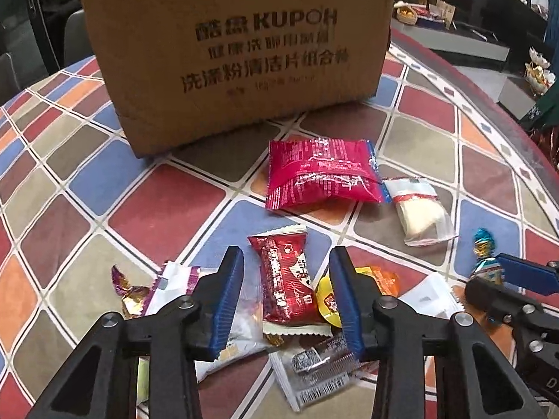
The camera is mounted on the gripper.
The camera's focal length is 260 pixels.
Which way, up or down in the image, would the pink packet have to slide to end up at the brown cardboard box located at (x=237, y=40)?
up
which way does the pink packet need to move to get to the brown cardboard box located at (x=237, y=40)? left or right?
left
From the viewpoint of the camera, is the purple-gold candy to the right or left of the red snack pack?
left
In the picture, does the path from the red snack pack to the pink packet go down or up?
up
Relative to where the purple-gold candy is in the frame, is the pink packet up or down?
up
